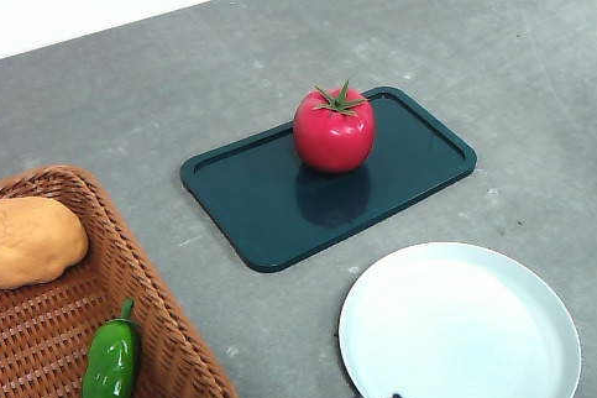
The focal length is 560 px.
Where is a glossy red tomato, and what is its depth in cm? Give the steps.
Location: (334, 129)
Opposite edges: (334, 89), (334, 172)
Span in the image = 172 - 89 = 83 px
Physical span ~ 7.8 cm
Distance from the camera = focal length * physical span / span in the image = 560 * 7.8 / 83 = 52.6 cm
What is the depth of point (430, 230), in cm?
52.6
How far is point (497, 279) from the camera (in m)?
0.485
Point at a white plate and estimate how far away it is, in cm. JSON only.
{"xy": [457, 344], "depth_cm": 44.7}
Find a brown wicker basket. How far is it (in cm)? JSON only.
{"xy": [172, 389], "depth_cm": 37.9}
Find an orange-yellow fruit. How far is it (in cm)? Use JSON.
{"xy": [26, 240], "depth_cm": 40.0}
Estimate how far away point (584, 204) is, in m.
0.563
